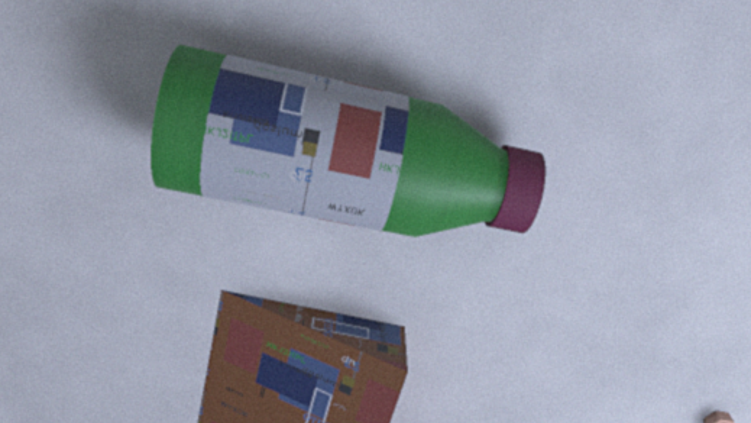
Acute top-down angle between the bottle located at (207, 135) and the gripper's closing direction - 15°
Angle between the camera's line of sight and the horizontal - 64°
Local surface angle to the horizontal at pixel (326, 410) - 21°
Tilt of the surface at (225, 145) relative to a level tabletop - 9°
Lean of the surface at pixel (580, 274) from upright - 90°
